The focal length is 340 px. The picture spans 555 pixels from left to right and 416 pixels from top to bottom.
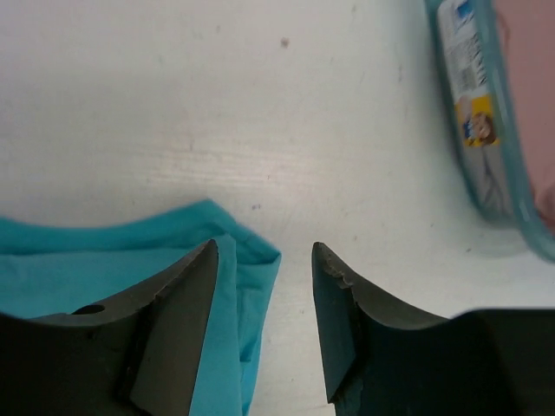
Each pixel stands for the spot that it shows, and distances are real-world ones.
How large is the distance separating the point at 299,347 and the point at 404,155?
0.663ft

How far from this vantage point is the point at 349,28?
0.299m

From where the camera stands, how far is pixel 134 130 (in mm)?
260

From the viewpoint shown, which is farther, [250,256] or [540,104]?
[540,104]

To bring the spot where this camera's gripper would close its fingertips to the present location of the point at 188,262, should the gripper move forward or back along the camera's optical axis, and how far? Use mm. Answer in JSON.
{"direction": "back", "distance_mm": 31}

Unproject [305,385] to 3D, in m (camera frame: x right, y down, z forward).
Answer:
(0.025, 0.157, 0.307)

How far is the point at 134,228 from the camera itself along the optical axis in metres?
0.261

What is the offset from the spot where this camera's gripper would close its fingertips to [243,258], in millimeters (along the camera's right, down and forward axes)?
(-22, 21, 129)

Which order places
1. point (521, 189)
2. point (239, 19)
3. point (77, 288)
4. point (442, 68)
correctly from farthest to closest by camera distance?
point (442, 68), point (239, 19), point (521, 189), point (77, 288)

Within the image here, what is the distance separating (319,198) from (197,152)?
0.366 feet

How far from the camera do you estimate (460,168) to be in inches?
13.21

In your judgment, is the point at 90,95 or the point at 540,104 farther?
the point at 540,104

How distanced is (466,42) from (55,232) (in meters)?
0.352

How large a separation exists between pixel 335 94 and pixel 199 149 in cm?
12.8

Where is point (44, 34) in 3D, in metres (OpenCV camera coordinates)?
(-0.168, -0.129, 0.241)

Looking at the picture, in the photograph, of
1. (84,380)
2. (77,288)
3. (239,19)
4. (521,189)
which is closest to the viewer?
(84,380)

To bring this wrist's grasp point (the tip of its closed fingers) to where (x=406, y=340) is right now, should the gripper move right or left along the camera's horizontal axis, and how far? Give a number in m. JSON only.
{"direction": "right", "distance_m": 0.024}

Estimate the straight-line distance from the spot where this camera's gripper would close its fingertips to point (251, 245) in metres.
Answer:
0.132

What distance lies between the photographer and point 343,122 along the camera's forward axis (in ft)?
0.994

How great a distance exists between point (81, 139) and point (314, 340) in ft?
0.831

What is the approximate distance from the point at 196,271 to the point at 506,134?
250 mm

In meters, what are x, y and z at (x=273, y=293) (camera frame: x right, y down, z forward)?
(-0.004, 0.070, 0.295)

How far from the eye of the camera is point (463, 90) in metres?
0.290

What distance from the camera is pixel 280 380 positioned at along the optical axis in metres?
0.301

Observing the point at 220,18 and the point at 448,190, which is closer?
the point at 220,18

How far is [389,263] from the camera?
322mm

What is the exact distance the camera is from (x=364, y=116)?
30.8 centimetres
